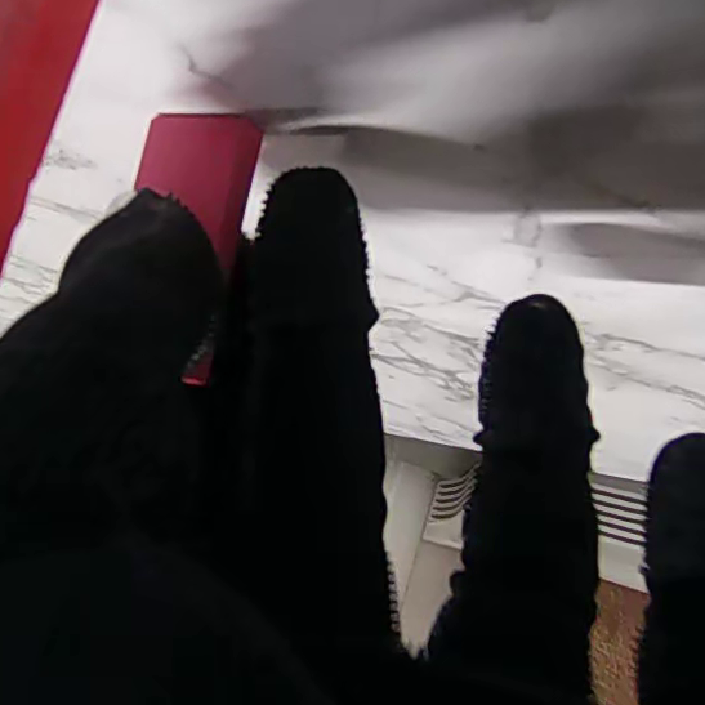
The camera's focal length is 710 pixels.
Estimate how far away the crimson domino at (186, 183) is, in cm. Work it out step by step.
True size ≈ 2.0 cm
Opposite edges: (136, 172), (247, 198)
Apparent size = √((247 − 136)² + (198 − 172)²) = 114 px
Distance from the camera = focal length × true size / apparent size = 710 × 2.0 / 114 = 12.5 cm
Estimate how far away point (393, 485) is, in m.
0.54
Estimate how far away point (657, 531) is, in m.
0.13
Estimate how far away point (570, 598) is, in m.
0.12
